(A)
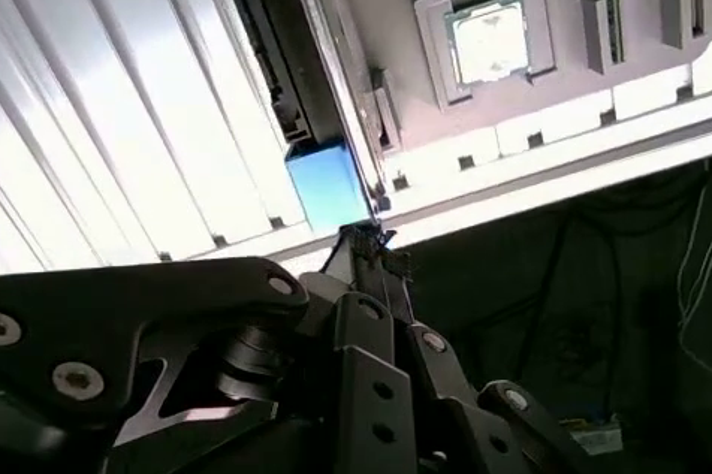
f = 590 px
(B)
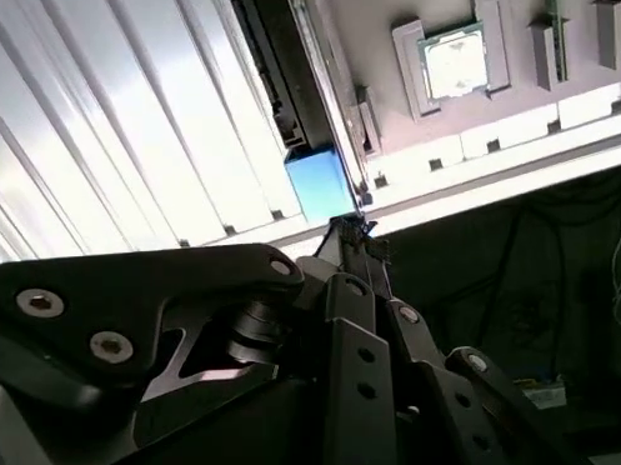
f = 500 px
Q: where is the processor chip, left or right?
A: Right
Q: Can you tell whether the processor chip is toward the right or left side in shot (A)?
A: Right
